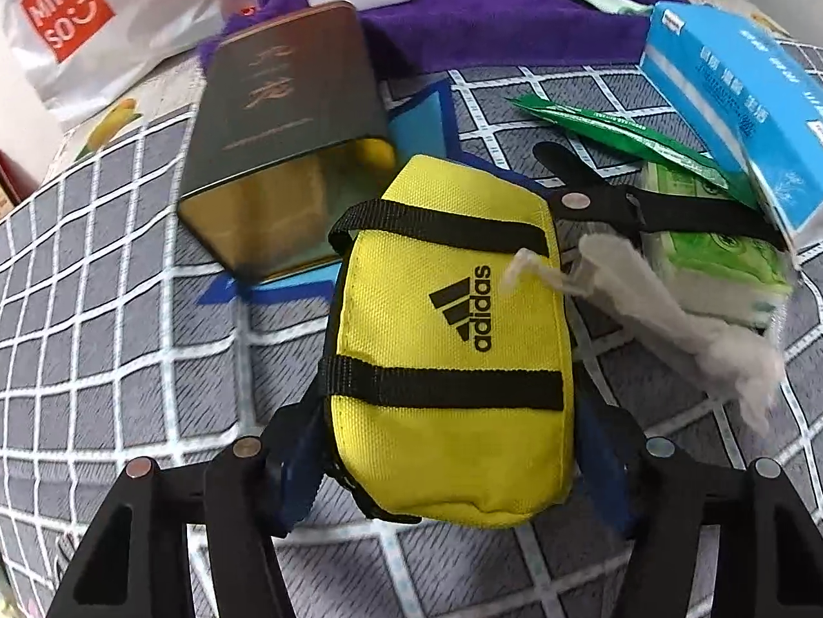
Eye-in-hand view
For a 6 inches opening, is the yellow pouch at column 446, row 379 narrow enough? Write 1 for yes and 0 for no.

1

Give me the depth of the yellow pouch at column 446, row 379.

9.4 centimetres.

